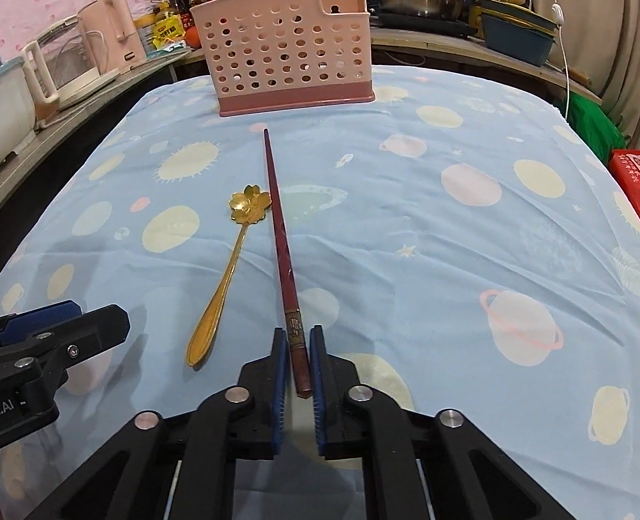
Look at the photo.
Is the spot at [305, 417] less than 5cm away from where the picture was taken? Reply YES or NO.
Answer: NO.
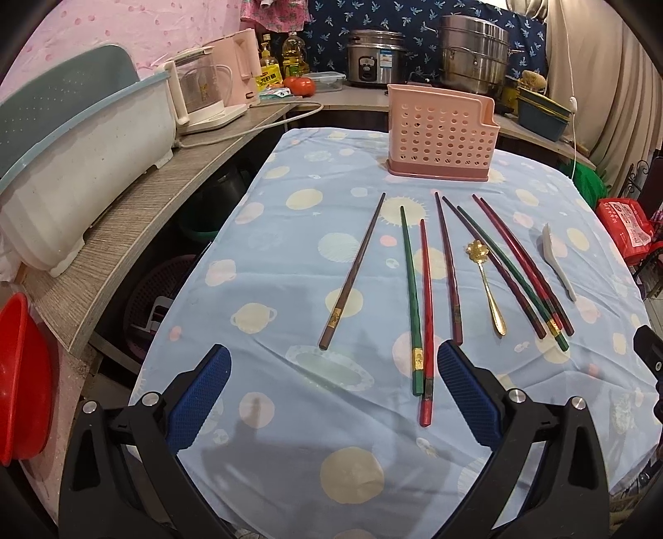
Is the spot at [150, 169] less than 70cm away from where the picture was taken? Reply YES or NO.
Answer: YES.
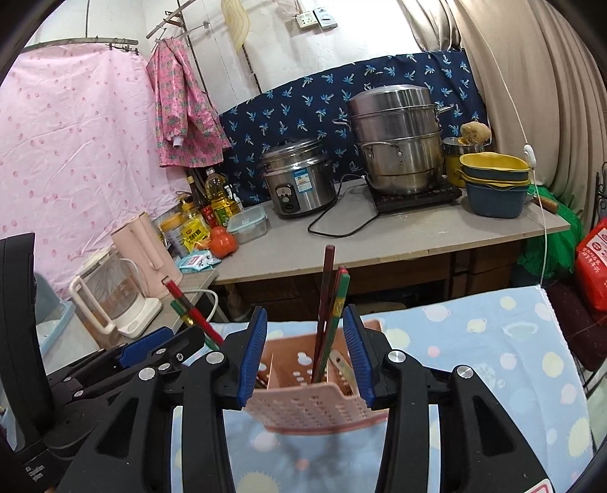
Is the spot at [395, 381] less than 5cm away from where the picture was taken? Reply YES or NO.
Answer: NO.
